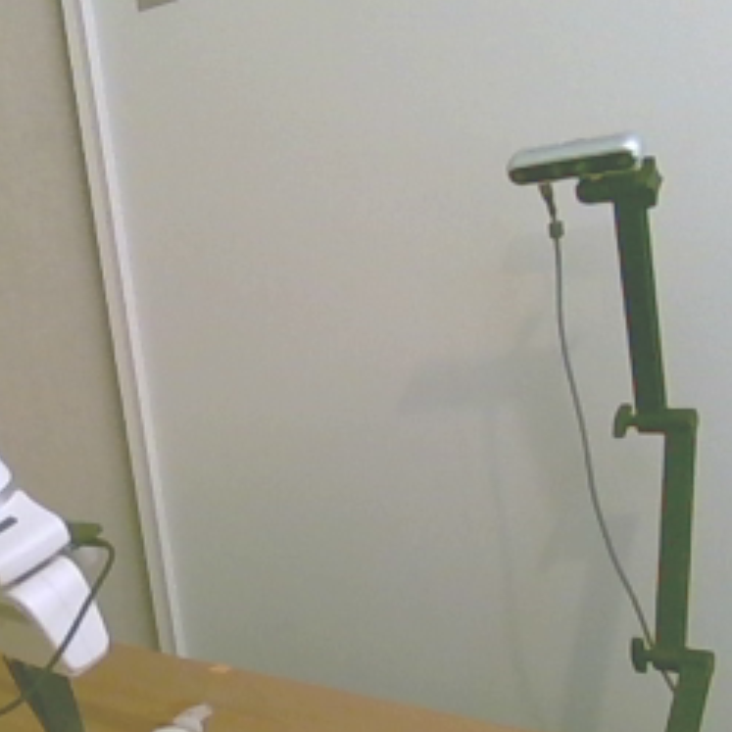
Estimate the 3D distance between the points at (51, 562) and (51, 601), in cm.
2.9
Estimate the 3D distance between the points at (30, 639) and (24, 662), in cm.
6.0
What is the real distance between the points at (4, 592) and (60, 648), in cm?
5.3
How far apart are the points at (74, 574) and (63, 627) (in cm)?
3.7
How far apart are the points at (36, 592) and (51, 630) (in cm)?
2.7
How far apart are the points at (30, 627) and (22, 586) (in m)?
0.042
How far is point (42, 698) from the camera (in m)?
0.874
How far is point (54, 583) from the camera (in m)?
0.777
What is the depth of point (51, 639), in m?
0.774
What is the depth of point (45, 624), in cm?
77.0
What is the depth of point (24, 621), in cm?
80.2
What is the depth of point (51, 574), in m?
0.779
